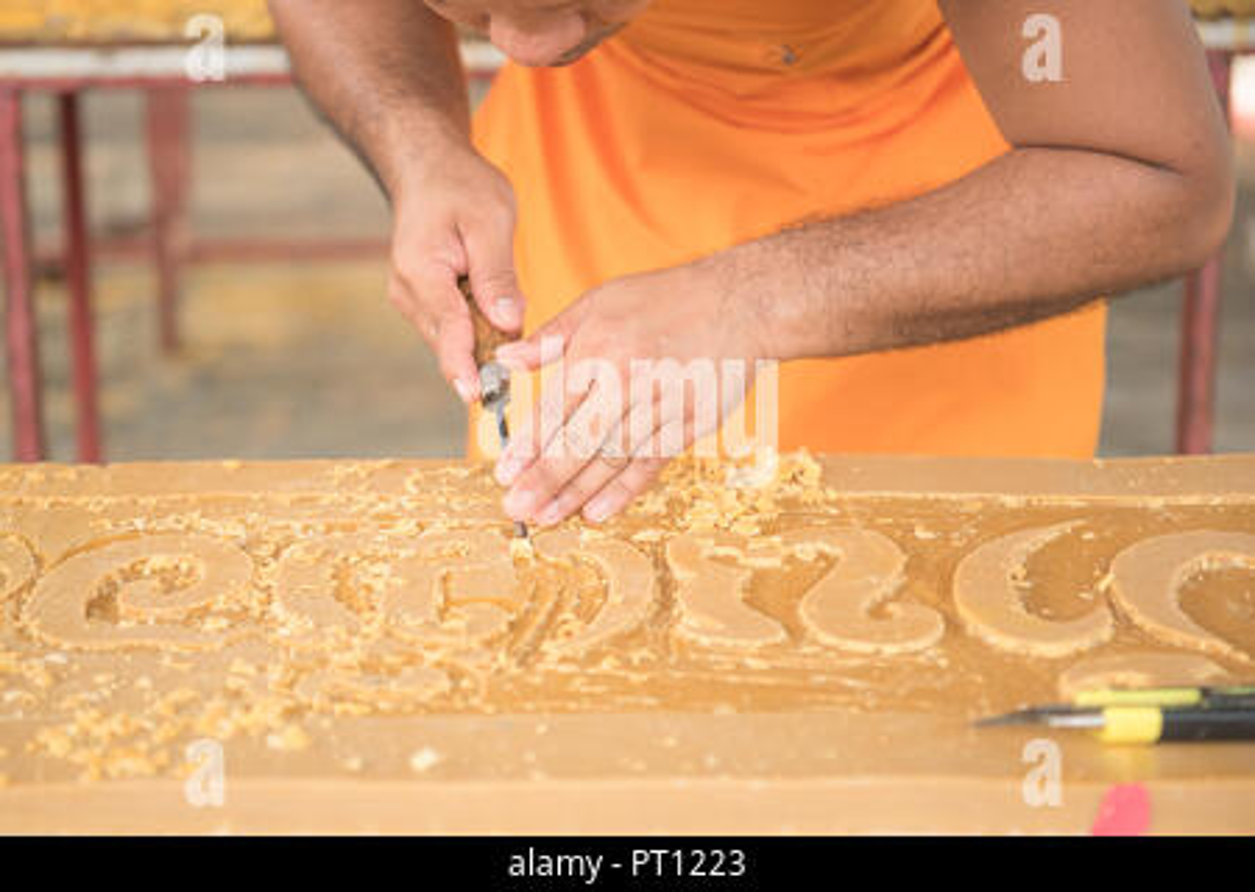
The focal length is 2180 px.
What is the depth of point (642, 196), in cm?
156.6
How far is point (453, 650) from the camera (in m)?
1.164
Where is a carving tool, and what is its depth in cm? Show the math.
Position in the image: (492, 374)
Opposite edges: (469, 280), (525, 536)
Apparent size = √((525 - 469)² + (536 - 280)²) = 262 px
Physical size ≈ 16.0 cm
Distance = focal length · physical size / apparent size = 2180 · 16.0 / 262 = 133.1 cm
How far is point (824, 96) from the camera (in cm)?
151.9
